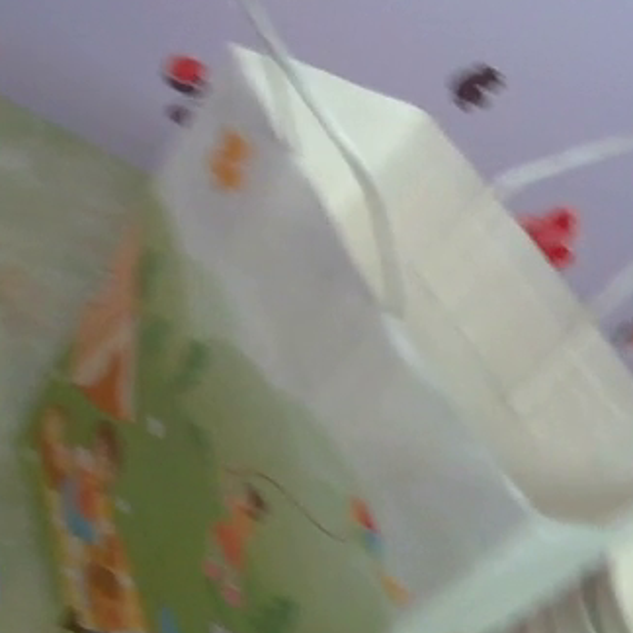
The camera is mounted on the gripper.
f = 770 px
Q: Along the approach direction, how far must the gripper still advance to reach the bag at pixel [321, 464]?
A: 0.111 meters
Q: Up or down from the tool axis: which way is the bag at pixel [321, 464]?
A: down
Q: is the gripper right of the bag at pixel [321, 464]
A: yes
